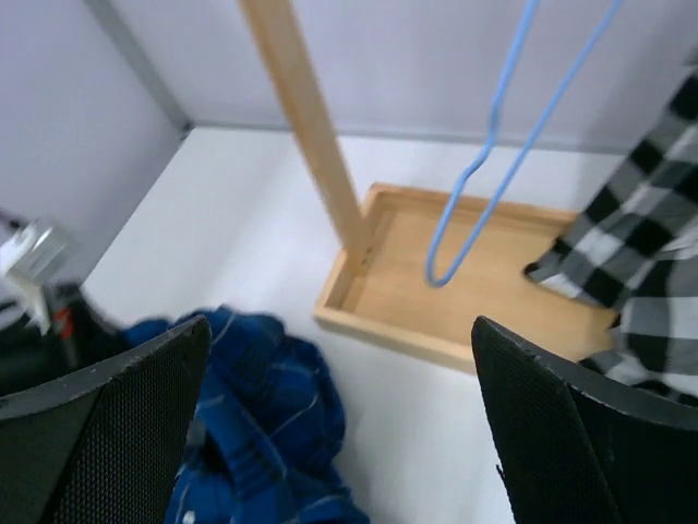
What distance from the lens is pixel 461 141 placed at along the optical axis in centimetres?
75.4

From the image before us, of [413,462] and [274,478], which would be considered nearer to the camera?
[274,478]

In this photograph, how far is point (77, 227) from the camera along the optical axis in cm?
82.5

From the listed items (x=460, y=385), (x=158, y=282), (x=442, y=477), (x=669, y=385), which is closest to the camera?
(x=669, y=385)

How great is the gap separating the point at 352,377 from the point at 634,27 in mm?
567

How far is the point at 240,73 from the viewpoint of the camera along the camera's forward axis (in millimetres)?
824

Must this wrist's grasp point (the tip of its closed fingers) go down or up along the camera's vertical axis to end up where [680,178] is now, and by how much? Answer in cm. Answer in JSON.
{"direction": "up", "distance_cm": 11.1}

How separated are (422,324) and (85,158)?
2.333ft

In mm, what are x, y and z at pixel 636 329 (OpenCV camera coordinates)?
(284, 63, 418)

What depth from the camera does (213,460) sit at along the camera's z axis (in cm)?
41.4

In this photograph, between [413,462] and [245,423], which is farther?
[413,462]

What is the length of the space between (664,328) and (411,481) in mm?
304

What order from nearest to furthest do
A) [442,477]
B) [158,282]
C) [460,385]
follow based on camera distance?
[442,477]
[460,385]
[158,282]

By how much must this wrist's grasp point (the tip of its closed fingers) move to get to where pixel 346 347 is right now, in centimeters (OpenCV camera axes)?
(0.0, 9.2, 43.8)

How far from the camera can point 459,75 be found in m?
0.667

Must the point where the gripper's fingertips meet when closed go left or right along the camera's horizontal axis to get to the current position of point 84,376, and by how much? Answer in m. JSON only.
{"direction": "left", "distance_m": 0.054}

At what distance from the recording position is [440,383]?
53.0cm

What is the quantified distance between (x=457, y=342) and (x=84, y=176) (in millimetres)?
757

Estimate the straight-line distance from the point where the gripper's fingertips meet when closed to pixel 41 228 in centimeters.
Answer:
25.4

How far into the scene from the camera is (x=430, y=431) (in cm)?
50.3

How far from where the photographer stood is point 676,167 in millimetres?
430

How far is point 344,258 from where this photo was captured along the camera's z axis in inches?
23.71

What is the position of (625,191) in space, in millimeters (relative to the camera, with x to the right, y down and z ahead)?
(315, -84, 481)

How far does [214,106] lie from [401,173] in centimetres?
47.4

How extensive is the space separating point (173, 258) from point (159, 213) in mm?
131

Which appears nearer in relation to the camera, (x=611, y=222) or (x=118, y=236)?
(x=611, y=222)

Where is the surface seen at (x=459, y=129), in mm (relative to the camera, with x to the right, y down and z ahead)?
(196, -241, 754)
